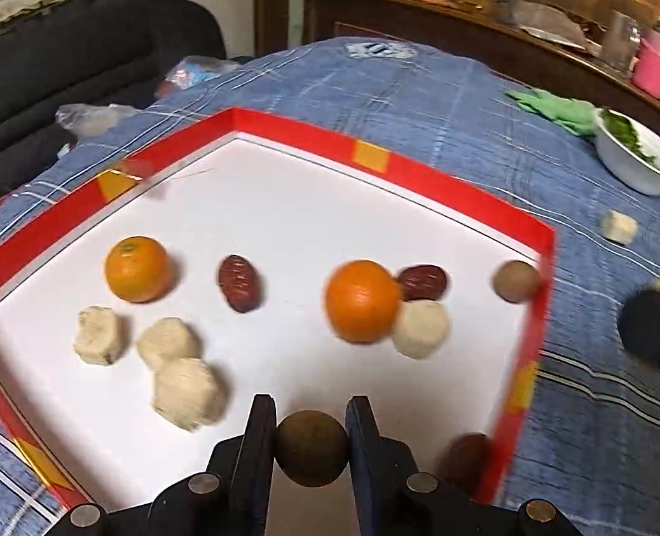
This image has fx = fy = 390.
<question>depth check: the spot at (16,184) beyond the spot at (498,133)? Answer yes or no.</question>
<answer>Yes.</answer>
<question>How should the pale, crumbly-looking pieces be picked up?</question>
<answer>Gently, with a light grip</answer>
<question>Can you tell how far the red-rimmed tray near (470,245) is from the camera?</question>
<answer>Somewhere near 24.0 cm.</answer>
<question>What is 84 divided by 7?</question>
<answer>84 divided by 7 is 12.</answer>
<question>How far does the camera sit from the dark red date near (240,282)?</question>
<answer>About 17.4 cm.</answer>
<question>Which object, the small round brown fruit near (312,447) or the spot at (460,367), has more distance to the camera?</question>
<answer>The spot at (460,367) is deeper.</answer>
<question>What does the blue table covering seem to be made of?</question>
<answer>Woven fabric</answer>
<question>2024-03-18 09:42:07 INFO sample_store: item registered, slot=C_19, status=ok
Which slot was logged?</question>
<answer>The logged slot was C_19.</answer>
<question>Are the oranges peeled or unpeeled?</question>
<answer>The oranges are unpeeled.</answer>
